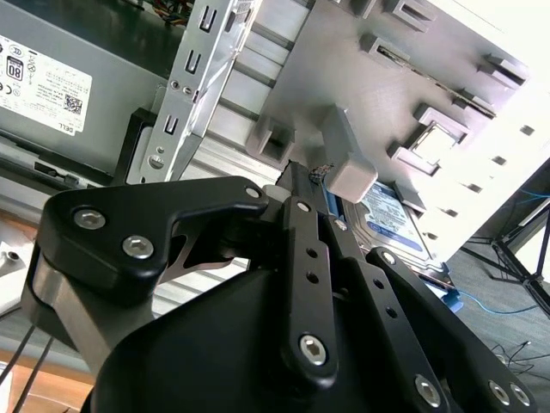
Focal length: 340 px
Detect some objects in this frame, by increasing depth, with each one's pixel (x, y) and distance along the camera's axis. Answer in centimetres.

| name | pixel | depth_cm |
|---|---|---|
| grey power supply unit | [125, 53] | 19.8 |
| black metal stand | [512, 267] | 116.8 |

